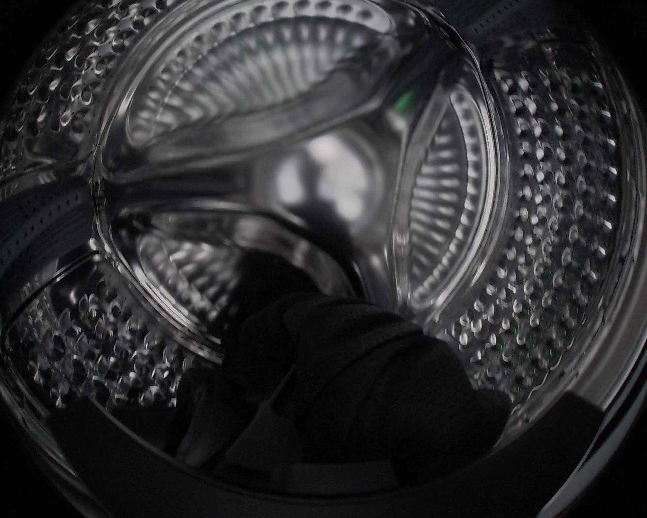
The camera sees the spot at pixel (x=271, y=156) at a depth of 11.6 cm.
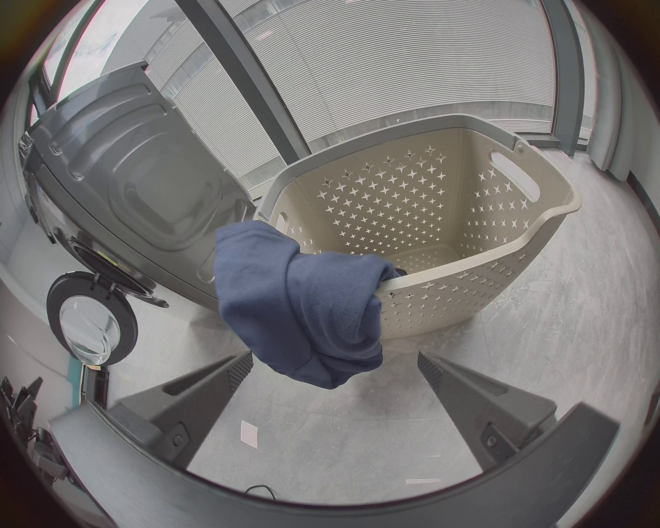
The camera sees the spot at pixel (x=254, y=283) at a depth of 13.3 cm.
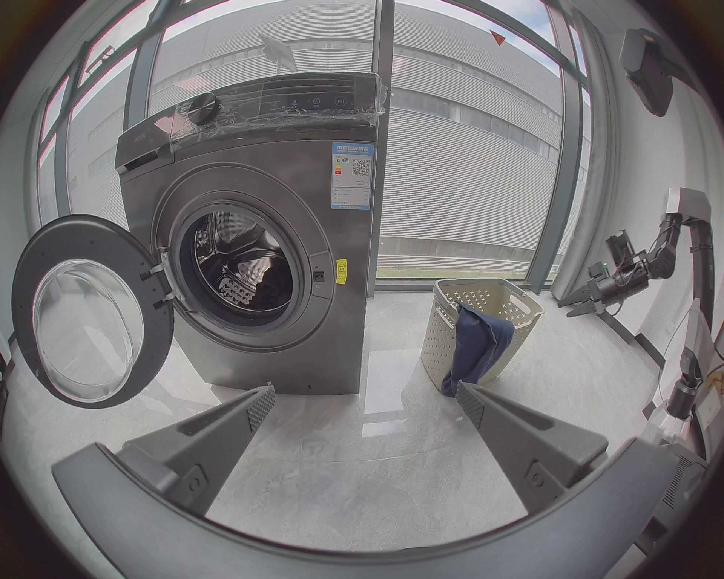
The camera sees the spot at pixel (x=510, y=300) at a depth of 67.9 cm.
